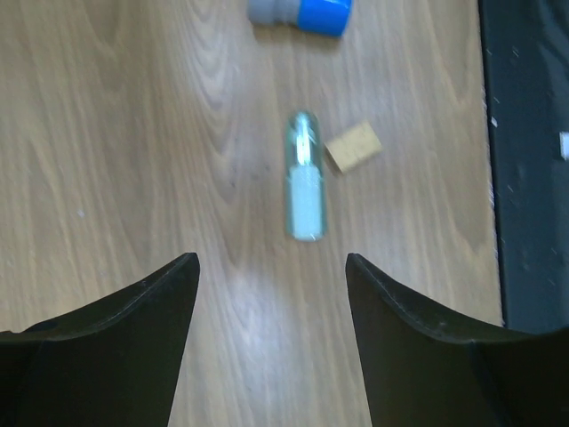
camera-to-tube at x=305, y=182 distance: 9 inches.
eraser position in the image: x=354, y=147
